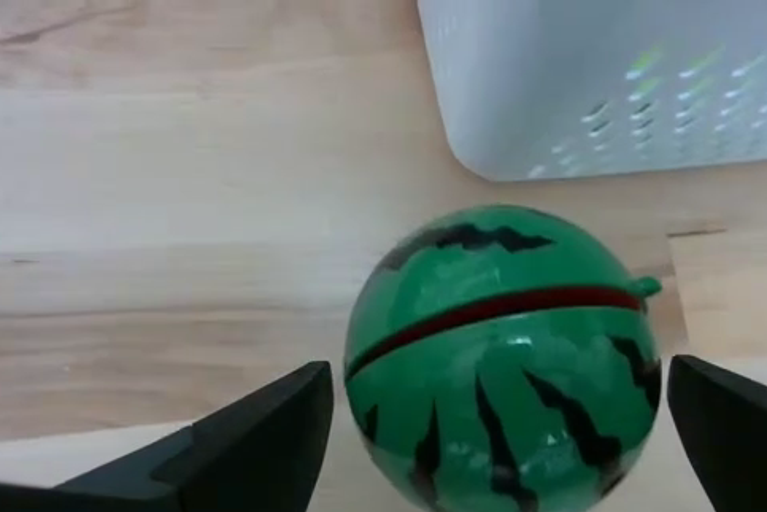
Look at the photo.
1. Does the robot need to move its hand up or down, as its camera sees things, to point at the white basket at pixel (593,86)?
up
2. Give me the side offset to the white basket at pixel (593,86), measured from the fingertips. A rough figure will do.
15 mm right
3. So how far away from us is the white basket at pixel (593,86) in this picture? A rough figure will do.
92 mm
